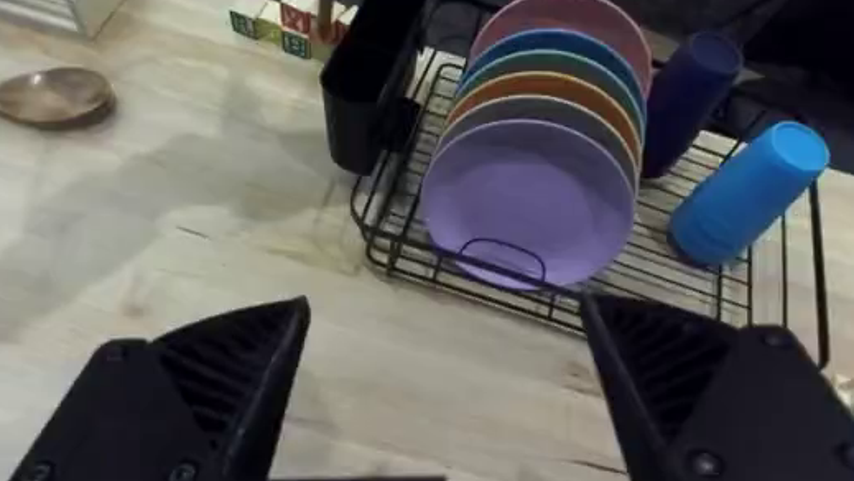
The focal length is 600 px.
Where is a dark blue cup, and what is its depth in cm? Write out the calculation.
Location: (693, 79)
Edges: (654, 83), (705, 121)
Size in pixels = √((705 − 654)² + (121 − 83)²) = 64 px
Actual size ≈ 6.1 cm
Distance from the camera = focal length × actual size / size in pixels = 600 × 6.1 / 64 = 57.2 cm
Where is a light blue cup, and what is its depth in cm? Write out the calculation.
Location: (742, 188)
Edges: (683, 257), (811, 128)
Size in pixels = √((811 − 683)² + (257 − 128)²) = 182 px
Actual size ≈ 15.8 cm
Distance from the camera = focal length × actual size / size in pixels = 600 × 15.8 / 182 = 52.1 cm
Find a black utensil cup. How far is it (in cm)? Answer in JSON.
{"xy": [364, 73], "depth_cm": 55.5}
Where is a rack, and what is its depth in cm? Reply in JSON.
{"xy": [395, 262], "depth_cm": 55.1}
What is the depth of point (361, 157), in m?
0.534
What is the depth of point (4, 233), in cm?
50.8
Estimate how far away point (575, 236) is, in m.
0.521
